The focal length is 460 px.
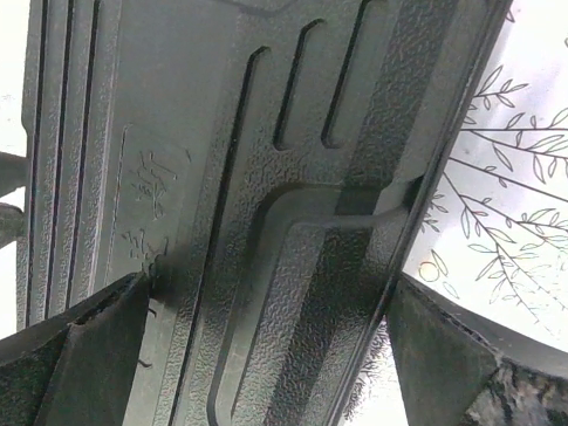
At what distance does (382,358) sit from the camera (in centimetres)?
17.8

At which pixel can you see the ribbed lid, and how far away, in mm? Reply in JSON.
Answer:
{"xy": [243, 151], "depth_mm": 117}

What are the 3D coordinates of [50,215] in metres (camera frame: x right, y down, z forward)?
(-0.089, 0.001, 0.171)

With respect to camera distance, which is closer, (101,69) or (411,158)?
(411,158)

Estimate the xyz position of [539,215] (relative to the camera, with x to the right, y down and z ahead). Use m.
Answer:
(0.078, 0.001, 0.142)

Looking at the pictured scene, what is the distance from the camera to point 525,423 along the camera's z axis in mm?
67

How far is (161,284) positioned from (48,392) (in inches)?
2.62

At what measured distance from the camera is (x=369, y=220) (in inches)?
4.34

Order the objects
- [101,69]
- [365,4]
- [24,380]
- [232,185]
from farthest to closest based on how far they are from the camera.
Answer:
[101,69], [232,185], [365,4], [24,380]

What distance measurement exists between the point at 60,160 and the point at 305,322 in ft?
0.357

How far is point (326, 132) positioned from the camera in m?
0.105

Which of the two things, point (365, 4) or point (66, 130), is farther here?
point (66, 130)

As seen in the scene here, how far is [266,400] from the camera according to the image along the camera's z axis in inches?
5.03

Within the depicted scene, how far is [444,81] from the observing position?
101 millimetres

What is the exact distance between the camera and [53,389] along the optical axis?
0.261 ft

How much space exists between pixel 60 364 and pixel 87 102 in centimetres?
9.5

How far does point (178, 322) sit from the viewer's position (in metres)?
0.142

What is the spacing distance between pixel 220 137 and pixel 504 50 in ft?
0.290
